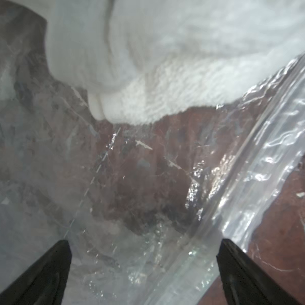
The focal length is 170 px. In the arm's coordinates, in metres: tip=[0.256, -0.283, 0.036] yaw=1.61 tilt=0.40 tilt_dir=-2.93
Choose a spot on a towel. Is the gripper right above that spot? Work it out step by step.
Towel: at (164, 66)
Going straight down, the gripper lands at: (146, 225)
Error right in the picture ≈ 0.009 m
Error up in the picture ≈ 0.078 m
Picture right, in the arm's axes = (cos(yaw), sin(yaw)) = (cos(1.61), sin(1.61)) = (-0.039, 0.999)
Picture up, in the arm's axes = (-sin(yaw), cos(yaw)) = (-0.999, -0.039)
Move = error right · picture right + error up · picture up = 0.009 · (-0.039, 0.999) + 0.078 · (-0.999, -0.039) = (-0.078, 0.006) m
Target = tip + move = (0.256, -0.283) + (-0.078, 0.006) = (0.178, -0.277) m
Length of the move = √((-0.078)² + 0.006²) = 0.078 m
Lined up (within 0.02 m)? 0.078 ≥ 0.02, so no
